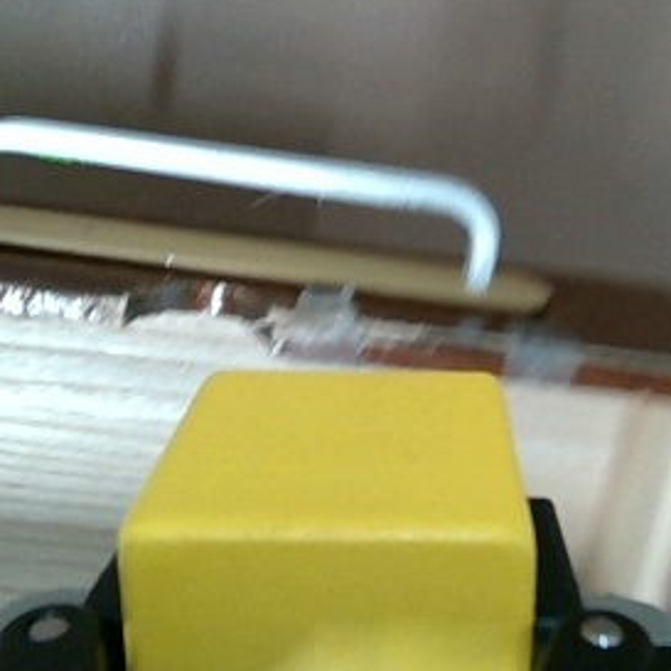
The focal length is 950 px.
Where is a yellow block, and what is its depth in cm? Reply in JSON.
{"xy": [328, 537], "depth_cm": 11.4}
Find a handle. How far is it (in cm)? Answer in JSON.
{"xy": [367, 185], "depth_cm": 29.0}
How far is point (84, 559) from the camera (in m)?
0.359
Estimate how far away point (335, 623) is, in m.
0.116
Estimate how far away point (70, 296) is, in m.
0.260
